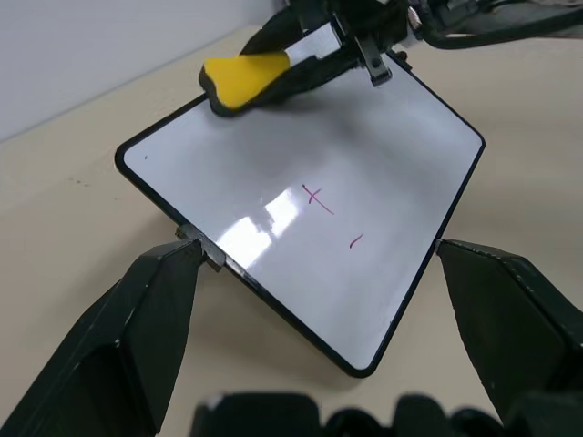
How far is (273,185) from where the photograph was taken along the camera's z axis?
0.772 ft

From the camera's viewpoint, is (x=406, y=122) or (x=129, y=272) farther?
(x=406, y=122)

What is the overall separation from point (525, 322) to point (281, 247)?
160mm

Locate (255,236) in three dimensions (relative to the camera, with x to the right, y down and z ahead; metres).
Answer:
(-0.021, 0.010, 0.215)

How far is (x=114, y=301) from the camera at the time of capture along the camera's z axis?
0.065 meters

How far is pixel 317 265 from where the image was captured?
225 millimetres

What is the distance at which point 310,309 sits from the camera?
0.211m

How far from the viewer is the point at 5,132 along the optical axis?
47.5cm

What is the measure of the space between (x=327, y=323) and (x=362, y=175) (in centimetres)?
11.7

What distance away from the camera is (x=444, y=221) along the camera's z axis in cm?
28.8

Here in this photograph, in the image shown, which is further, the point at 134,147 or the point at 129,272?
the point at 134,147

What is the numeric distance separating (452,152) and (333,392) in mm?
241

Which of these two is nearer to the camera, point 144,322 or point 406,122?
point 144,322

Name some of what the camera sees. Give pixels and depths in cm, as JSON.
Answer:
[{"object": "drawings", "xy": [313, 196], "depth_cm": 24.5}]

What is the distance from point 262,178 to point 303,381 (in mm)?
128

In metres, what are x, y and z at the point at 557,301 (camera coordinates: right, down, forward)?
(0.049, 0.015, 0.066)

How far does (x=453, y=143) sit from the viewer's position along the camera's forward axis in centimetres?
33.9

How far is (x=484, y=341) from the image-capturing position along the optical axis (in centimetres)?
8.0
